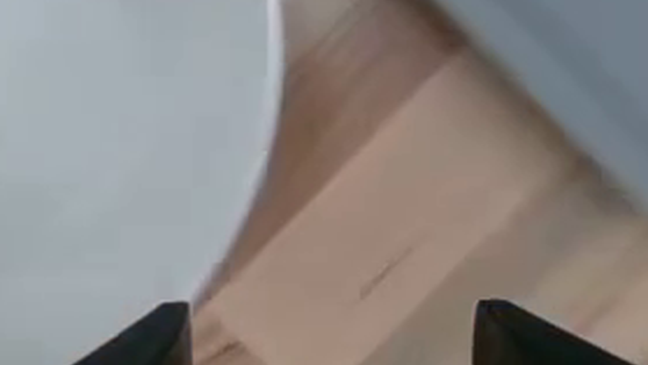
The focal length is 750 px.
**does the spot at pixel (593, 96) exceed 10 centimeters in distance from the camera
Yes or no?**
Yes

**How much is the distance from the spot at pixel (59, 82) to the spot at pixel (235, 296)? Give it in cm. Tell me briefly.**
approx 8.2 centimeters

**I'd like the distance from the camera to the spot at pixel (235, 296). Give it in cm. Tell me briefly.**
About 22.2 centimeters from the camera.

**The spot at pixel (321, 361) and the spot at pixel (419, 277): distance? Give it in cm. Tell me briefly.**
Close to 3.8 centimeters.

**What is the depth value of the spot at pixel (414, 117)? Give it in cm. Tell me briefly.**
Looks like 21.7 centimeters.

**Depth to the spot at pixel (419, 277), please. Give it in cm. Tell me briefly.**
About 22.2 centimeters from the camera.

